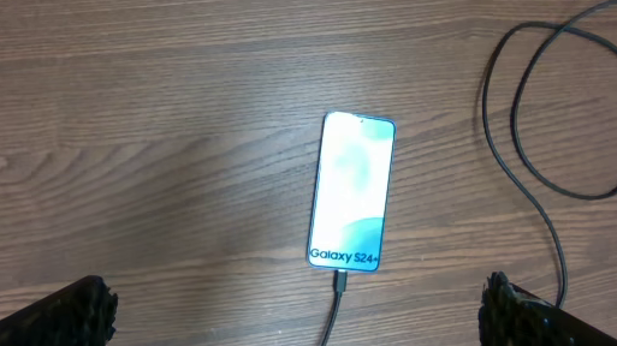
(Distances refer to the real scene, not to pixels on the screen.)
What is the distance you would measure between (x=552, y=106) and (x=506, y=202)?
125mm

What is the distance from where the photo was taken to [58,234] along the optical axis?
36.5cm

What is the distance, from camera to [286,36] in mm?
398

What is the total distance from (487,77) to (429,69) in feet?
0.23

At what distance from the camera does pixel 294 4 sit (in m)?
0.40

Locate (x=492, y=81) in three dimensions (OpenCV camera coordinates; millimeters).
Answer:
(206, -103, 436)

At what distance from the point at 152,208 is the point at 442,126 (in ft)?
1.02

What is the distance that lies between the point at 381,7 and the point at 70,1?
31.3cm

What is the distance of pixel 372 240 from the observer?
1.326ft

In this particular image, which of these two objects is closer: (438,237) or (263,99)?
(263,99)

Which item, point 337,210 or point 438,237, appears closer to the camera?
point 337,210

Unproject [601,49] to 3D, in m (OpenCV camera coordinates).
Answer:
(0.347, -0.146, 0.458)

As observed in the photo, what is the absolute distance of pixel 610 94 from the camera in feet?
1.51

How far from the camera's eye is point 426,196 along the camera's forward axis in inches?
16.67

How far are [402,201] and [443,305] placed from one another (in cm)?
12.2

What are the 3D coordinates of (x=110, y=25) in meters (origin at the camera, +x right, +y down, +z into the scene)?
(-0.193, -0.144, 0.371)

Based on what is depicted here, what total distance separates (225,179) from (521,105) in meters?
0.34

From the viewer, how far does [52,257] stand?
0.36 m

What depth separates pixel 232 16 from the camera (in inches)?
15.33

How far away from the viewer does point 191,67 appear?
38.3cm
